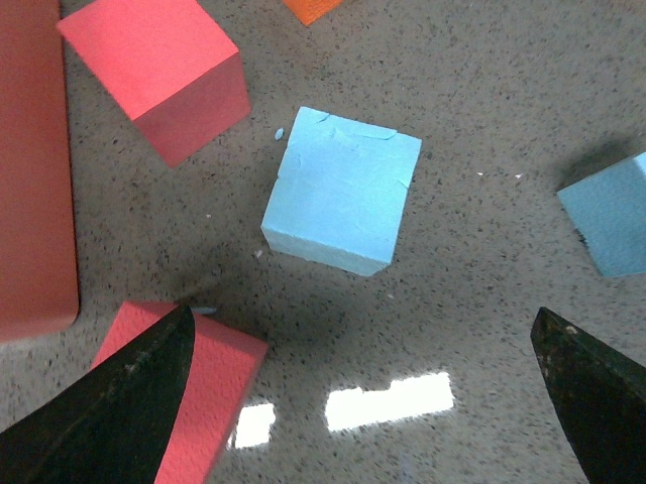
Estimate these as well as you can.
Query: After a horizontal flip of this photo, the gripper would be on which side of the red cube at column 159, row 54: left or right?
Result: Left
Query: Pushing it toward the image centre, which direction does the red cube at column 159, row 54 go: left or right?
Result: Right
